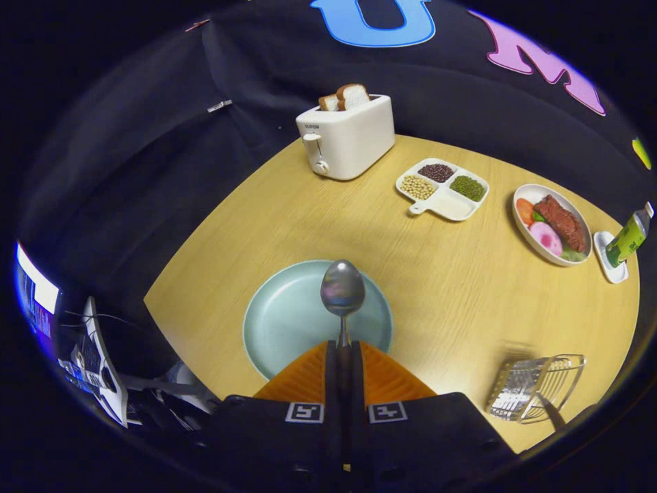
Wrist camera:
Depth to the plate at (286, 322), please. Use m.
0.28
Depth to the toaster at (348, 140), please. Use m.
0.36
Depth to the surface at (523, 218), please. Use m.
0.29
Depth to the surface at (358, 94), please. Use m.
0.35
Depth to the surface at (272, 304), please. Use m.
0.29
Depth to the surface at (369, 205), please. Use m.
0.40
